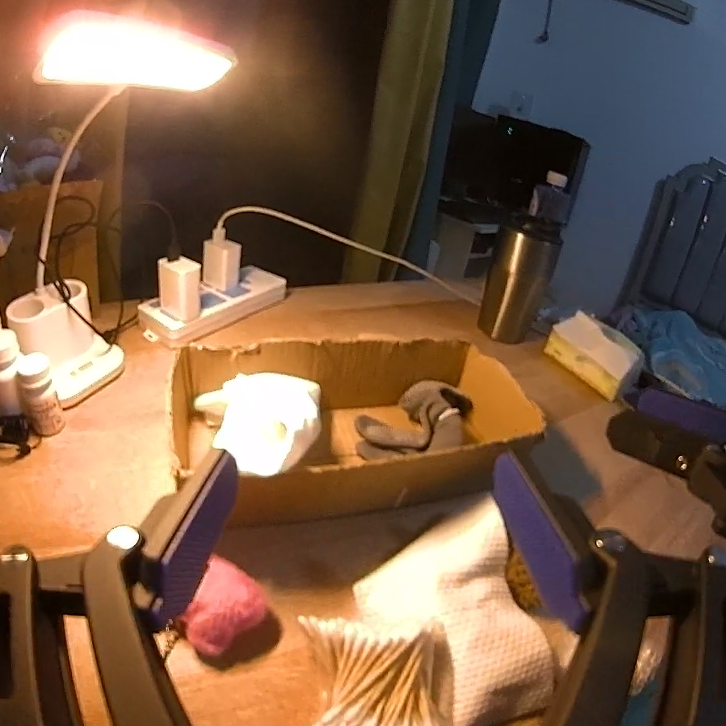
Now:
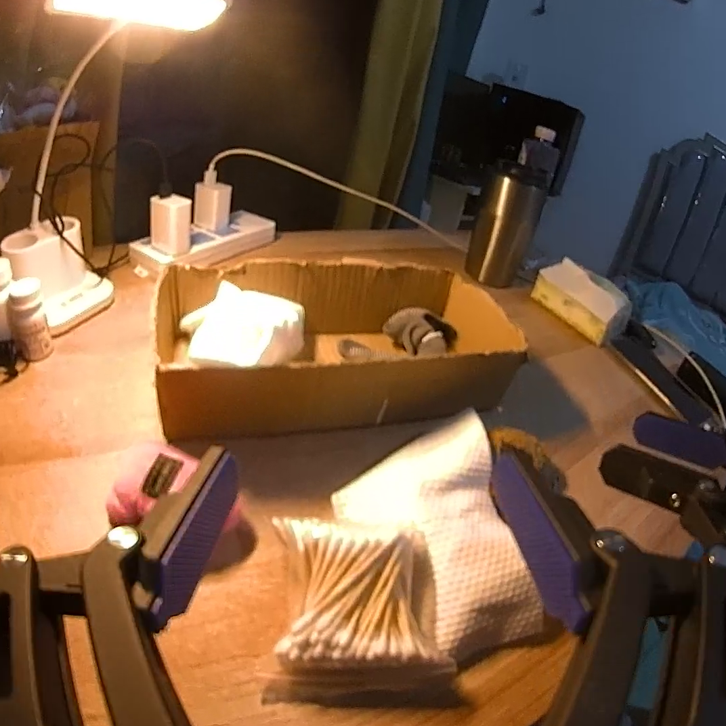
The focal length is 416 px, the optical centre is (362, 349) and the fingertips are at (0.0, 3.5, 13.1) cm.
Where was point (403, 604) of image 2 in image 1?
[423, 692]
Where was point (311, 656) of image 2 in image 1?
out of view
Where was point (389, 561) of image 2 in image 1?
[410, 656]
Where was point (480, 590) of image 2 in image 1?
[495, 675]
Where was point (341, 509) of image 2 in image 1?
[363, 599]
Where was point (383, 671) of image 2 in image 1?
out of view
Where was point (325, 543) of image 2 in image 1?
[350, 642]
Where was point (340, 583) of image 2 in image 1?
[365, 679]
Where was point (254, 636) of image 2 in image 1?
[283, 720]
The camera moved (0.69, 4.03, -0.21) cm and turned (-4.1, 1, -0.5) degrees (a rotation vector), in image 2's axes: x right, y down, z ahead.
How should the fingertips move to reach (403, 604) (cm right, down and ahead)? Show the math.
Match in image 1: (423, 692)
Lens distortion: too large to triangulate
Depth by eye ≈ 16.3 cm
Right of the camera ≈ 1.9 cm
Down from the camera ≈ 11.6 cm
Offset = (right, down, depth) − fingertips = (1.9, 11.6, 16.3) − (0.0, 3.5, 13.1) = (1.9, 8.1, 3.2) cm
Is that point where the fingertips would close? no
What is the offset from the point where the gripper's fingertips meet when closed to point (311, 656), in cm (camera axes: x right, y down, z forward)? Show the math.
Match in image 1: out of view, so can't triangulate
Depth by eye ≈ 13.7 cm
Right of the camera ≈ -2.1 cm
Down from the camera ≈ 12.7 cm
Offset = (right, down, depth) − fingertips = (-2.1, 12.7, 13.7) − (0.0, 3.5, 13.1) = (-2.1, 9.2, 0.6) cm
Is that point where the fingertips would close? no
